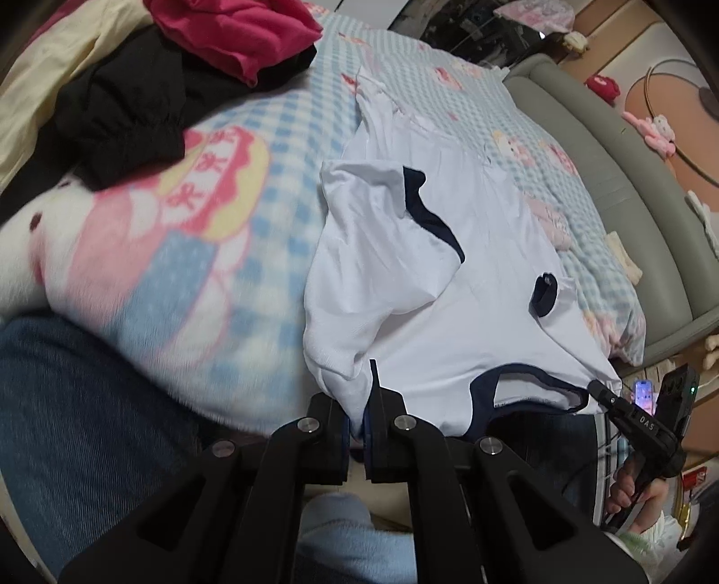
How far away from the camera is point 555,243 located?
434 mm

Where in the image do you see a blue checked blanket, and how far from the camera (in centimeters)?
[279, 135], 20.0 centimeters

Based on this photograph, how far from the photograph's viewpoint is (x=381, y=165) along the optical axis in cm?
18.6

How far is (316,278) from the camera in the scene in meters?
0.130

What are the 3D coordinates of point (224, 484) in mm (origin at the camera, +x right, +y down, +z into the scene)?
(-31, 45, 52)

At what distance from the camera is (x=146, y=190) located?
0.120 m

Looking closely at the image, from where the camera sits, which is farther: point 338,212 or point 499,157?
point 499,157

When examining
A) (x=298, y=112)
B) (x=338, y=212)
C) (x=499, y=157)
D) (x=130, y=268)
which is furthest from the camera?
(x=499, y=157)

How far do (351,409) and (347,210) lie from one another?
0.117 m

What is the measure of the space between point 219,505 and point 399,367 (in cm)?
11.3

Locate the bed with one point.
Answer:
(584, 135)

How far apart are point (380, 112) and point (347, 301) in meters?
0.305

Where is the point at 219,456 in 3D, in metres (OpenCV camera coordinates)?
(-0.037, 0.043, 0.061)

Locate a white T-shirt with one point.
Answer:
(450, 288)

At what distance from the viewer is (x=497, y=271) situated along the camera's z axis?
26.0 centimetres

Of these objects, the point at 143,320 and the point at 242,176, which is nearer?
the point at 143,320

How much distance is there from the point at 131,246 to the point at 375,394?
0.130 m

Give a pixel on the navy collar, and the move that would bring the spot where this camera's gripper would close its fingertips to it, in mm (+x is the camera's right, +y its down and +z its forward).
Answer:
(530,387), offset (145, 36, 52)

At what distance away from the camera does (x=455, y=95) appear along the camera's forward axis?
24.05 inches

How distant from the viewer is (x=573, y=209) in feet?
1.748

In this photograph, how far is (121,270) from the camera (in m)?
0.098
